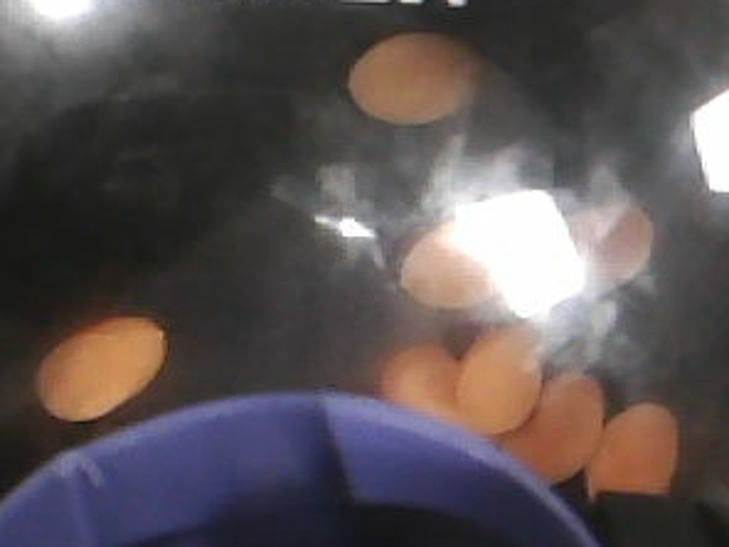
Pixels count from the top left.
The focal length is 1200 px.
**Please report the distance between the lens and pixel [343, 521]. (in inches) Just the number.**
3.5

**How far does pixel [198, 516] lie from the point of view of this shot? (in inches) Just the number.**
3.4

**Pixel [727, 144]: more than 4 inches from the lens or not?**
yes

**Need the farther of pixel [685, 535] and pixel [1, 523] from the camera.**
pixel [685, 535]

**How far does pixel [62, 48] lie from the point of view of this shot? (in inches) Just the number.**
6.6

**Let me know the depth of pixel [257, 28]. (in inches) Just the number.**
6.7

